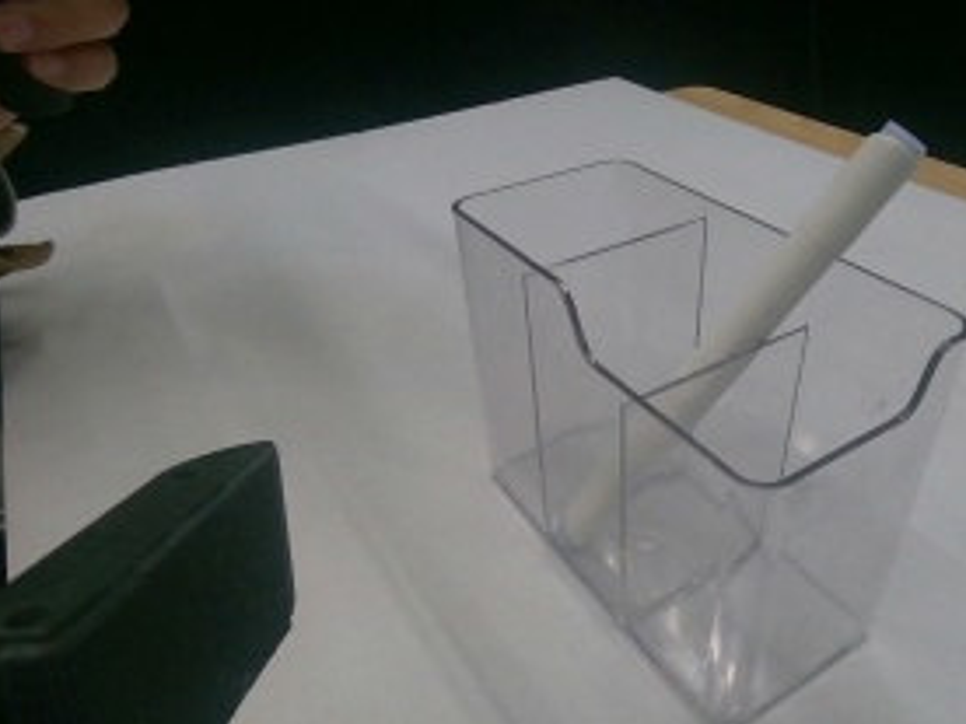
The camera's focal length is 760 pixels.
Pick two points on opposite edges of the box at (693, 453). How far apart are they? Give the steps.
Real size ≈ 12.8 cm
Edges: (476, 354), (896, 546)
Size in the image = √((896 − 476)² + (546 − 354)²) = 462 px
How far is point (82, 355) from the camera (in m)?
0.348
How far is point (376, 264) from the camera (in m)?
0.416
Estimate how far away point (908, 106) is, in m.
1.669
